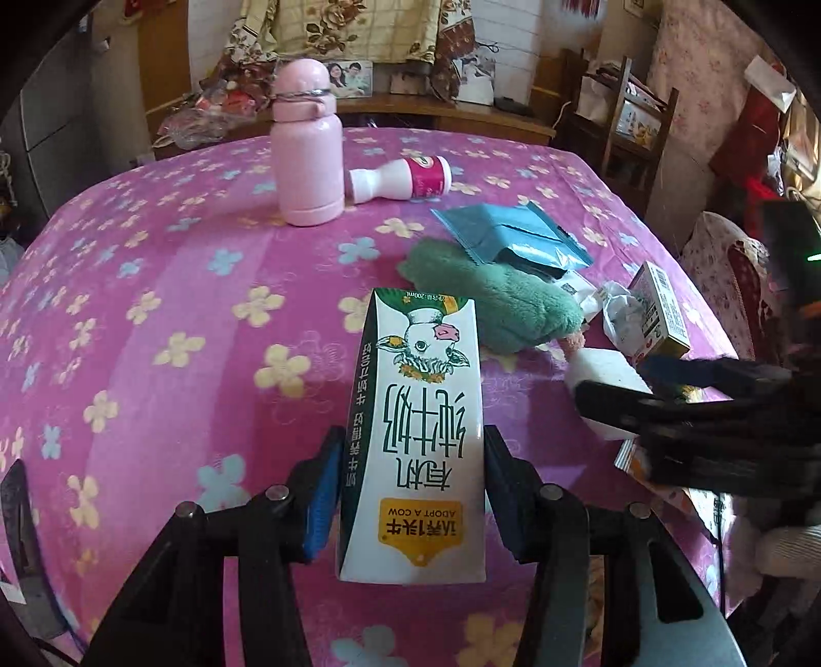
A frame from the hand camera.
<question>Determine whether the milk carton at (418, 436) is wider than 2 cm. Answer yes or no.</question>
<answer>Yes</answer>
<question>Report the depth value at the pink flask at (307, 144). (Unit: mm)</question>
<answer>Around 216 mm.</answer>
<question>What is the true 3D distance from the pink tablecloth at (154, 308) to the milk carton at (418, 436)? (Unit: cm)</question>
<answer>That's roughly 26.1 cm.</answer>
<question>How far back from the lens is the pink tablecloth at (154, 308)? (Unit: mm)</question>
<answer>The depth is 210 mm.</answer>
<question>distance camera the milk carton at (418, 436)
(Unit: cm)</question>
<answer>10.4 cm.</answer>
